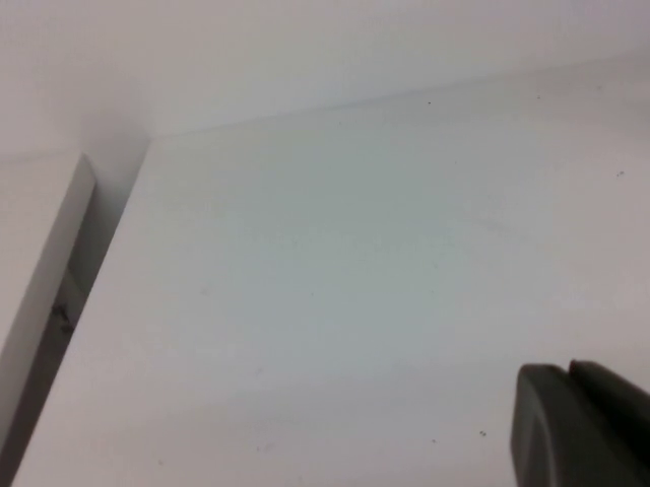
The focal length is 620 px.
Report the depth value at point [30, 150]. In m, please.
0.527 meters

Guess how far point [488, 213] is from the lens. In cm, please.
38.1 centimeters

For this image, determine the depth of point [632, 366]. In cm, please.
28.1 centimeters

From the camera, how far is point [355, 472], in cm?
25.8 centimeters

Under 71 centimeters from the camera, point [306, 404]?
yes

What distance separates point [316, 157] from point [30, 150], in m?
0.251 meters

